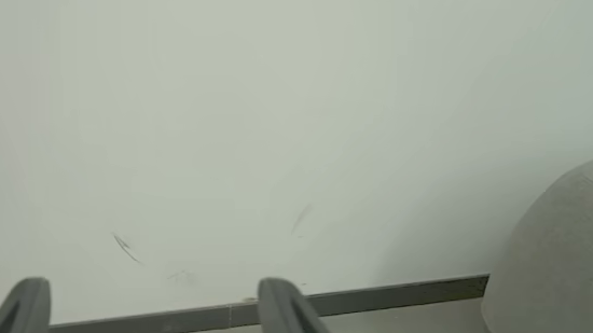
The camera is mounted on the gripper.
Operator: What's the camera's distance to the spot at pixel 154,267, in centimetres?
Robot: The depth is 77.5 cm.
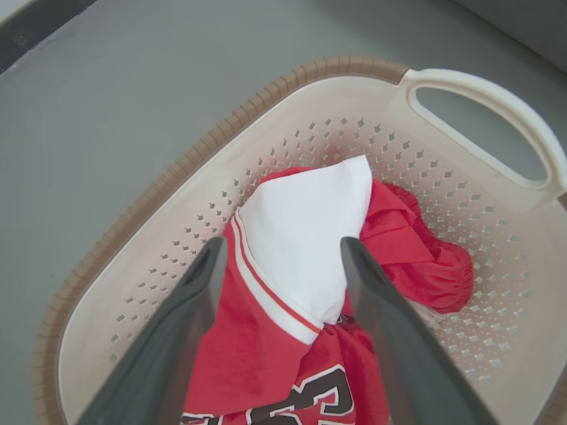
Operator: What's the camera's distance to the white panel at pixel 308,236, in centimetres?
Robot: The depth is 20.4 cm.
